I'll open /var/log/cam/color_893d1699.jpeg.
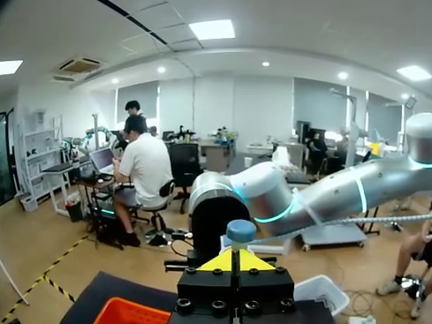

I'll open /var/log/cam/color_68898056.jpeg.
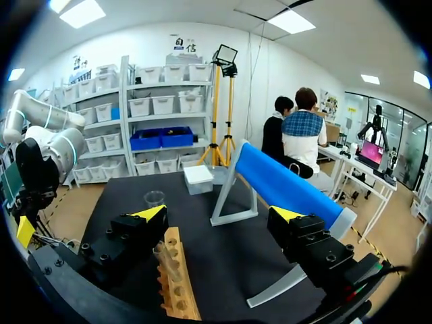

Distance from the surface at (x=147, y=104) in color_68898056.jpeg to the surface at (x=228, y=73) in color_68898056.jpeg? About 119 cm.
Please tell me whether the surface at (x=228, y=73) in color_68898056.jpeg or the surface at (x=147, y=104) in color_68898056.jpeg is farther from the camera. The surface at (x=228, y=73) in color_68898056.jpeg.
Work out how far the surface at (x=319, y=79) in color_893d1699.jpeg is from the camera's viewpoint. About 409 cm.
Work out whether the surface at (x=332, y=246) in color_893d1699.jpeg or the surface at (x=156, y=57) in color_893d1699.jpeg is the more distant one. The surface at (x=156, y=57) in color_893d1699.jpeg.
